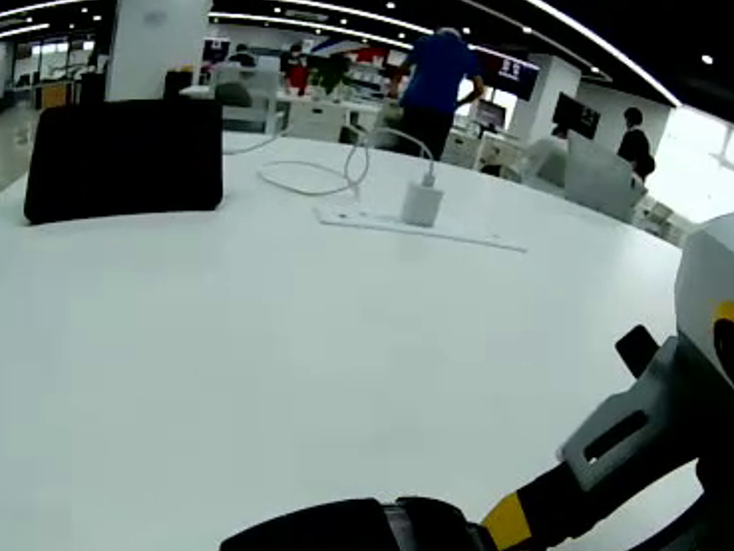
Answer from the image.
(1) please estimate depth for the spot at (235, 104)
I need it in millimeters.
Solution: 2723
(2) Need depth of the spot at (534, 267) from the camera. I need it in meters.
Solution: 0.522
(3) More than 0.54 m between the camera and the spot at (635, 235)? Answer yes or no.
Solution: yes
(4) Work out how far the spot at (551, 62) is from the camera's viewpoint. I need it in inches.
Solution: 212.6
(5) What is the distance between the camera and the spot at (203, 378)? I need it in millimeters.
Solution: 218
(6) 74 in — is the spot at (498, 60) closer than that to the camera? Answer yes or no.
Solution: no
